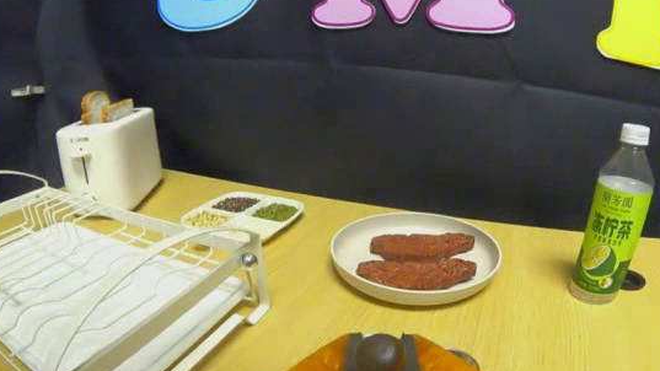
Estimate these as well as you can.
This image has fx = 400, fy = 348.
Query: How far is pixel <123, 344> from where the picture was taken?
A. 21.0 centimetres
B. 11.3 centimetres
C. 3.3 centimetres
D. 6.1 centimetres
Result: A
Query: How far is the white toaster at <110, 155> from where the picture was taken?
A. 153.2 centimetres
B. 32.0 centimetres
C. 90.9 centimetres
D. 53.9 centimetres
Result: D
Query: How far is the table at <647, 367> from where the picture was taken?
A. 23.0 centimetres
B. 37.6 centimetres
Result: A
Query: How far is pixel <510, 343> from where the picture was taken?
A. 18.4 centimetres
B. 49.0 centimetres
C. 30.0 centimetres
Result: C
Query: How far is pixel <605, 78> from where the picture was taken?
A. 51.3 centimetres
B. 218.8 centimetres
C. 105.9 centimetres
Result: A
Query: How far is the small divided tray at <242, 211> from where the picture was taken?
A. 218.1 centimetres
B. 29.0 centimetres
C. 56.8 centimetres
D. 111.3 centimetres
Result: C
